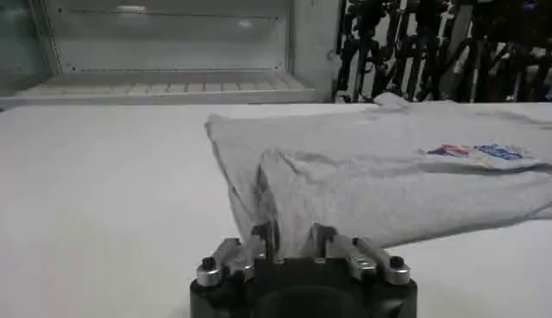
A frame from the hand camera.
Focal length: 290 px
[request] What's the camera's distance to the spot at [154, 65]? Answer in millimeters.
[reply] approx. 1166 millimeters
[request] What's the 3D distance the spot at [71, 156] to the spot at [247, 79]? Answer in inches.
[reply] approx. 32.4 inches
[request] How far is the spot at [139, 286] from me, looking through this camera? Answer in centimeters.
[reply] approx. 19.8 centimeters
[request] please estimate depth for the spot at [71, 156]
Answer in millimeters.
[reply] approx. 362 millimeters
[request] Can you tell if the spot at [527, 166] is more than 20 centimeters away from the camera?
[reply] yes
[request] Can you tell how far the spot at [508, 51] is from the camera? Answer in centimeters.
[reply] approx. 121.8 centimeters
